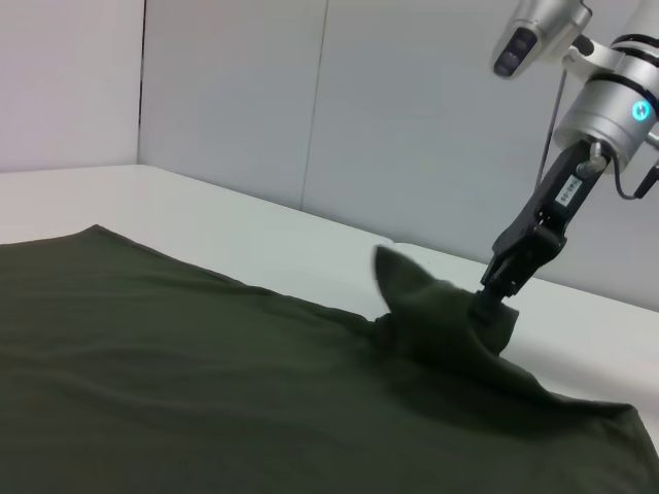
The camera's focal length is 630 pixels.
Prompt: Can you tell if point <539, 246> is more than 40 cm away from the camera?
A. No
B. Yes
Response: B.

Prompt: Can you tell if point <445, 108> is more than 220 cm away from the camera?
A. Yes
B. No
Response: B.

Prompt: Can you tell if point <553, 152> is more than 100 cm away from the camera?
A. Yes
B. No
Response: B.

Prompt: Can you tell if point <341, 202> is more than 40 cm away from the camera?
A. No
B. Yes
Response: B.

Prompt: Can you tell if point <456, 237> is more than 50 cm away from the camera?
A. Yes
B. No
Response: A.

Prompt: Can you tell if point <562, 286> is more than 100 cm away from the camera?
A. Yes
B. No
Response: B.

